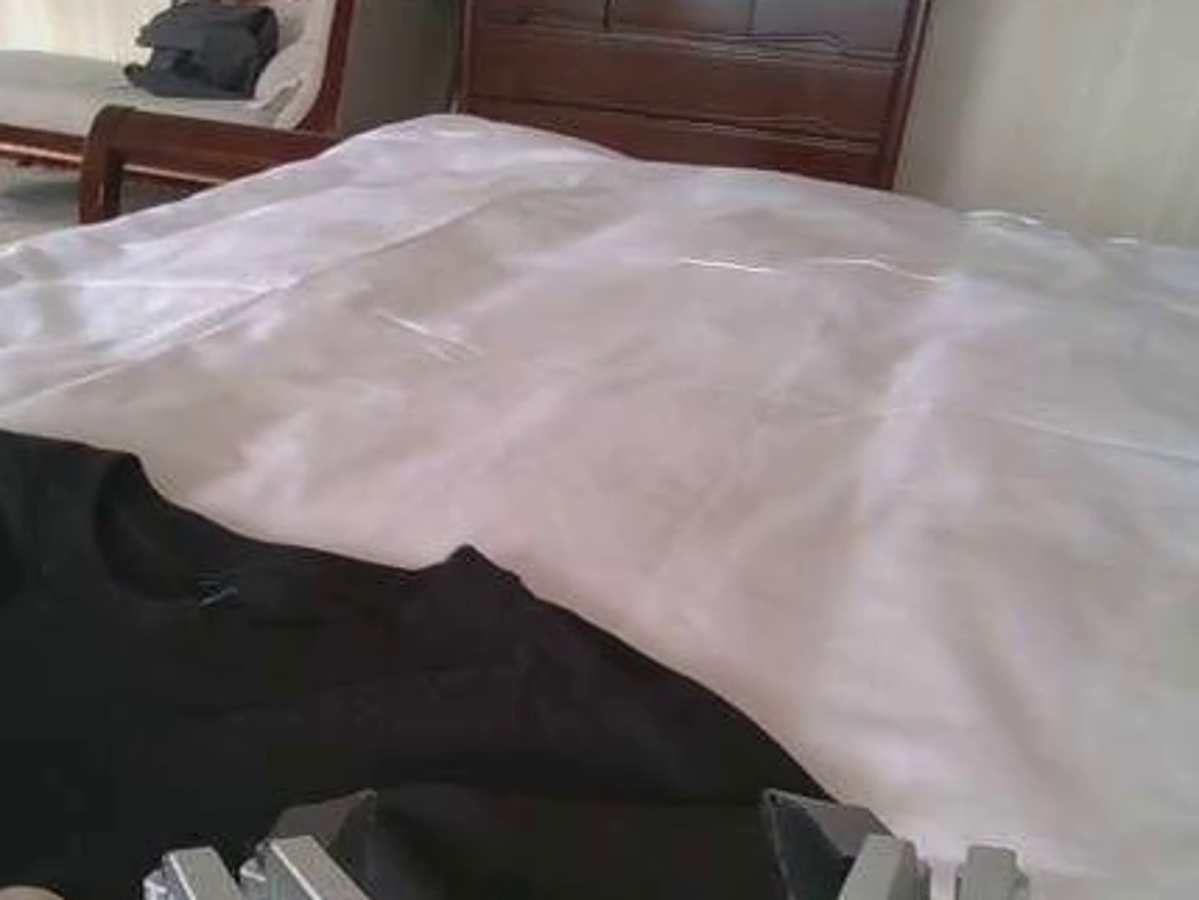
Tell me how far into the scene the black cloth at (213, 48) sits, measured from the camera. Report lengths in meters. 3.028
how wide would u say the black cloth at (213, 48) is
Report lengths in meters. 0.263
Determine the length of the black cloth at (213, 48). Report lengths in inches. 14.7
